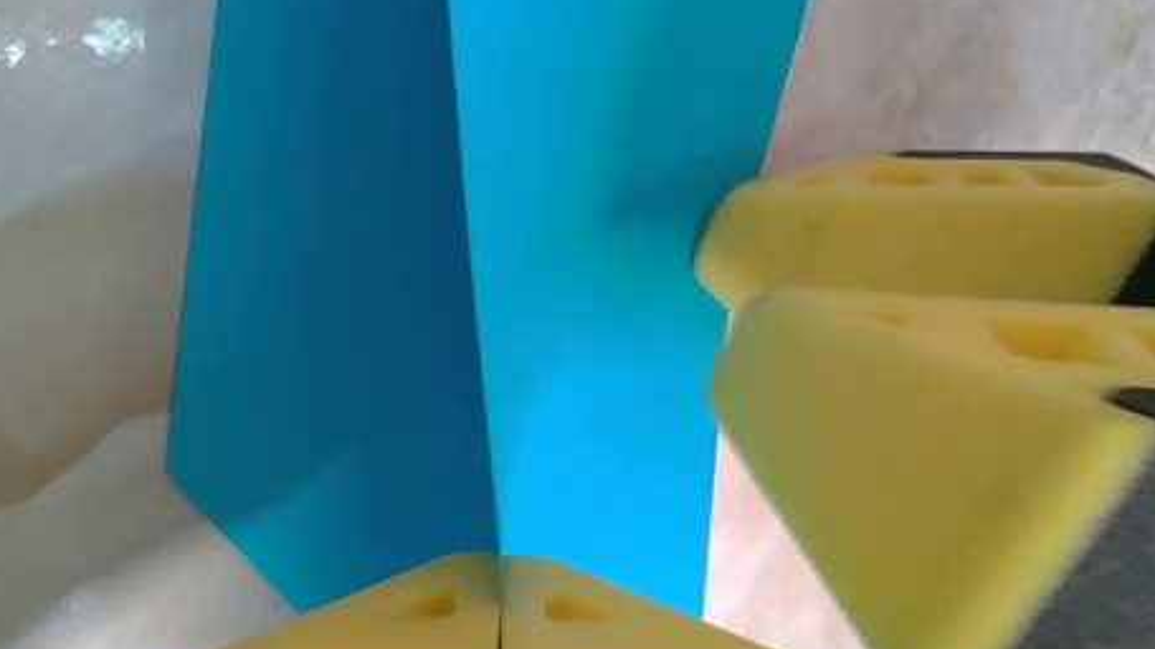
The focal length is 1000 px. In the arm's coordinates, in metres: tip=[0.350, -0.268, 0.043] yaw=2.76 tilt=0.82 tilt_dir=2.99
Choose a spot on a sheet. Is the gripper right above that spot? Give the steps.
Sheet: at (538, 105)
Going straight down, the gripper lands at: (386, 532)
Gap right in the image ≈ 0.026 m
Gap up in the image ≈ 0.043 m
Image right, in the arm's axes = (cos(yaw), sin(yaw)) = (cos(2.76), sin(2.76)) = (-0.928, 0.372)
Image up, in the arm's axes = (-sin(yaw), cos(yaw)) = (-0.372, -0.928)
Move = gap right × image right + gap up × image up = 0.026 × (-0.928, 0.372) + 0.043 × (-0.372, -0.928) = (-0.040, -0.030) m
New position = tip + move = (0.350, -0.268) + (-0.040, -0.030) = (0.310, -0.298) m
Distance to move = √((-0.040)² + (-0.030)²) = 0.050 m
Lined up (within 0.02 m)? 0.050 ≥ 0.02, so no
